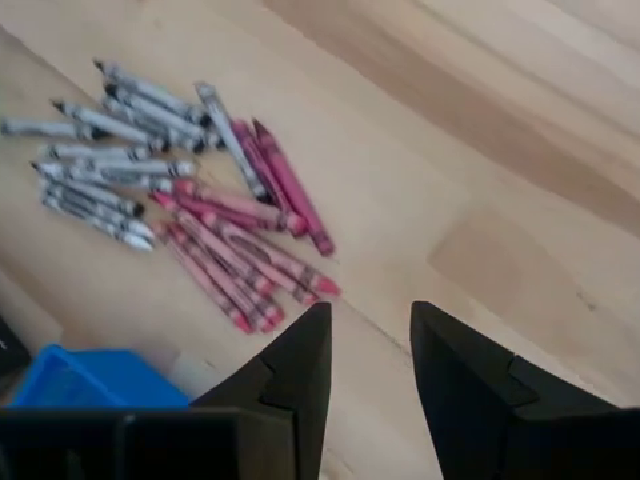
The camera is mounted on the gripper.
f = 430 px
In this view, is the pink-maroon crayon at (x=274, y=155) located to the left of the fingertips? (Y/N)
Y
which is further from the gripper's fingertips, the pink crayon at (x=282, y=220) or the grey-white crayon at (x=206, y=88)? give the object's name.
the grey-white crayon
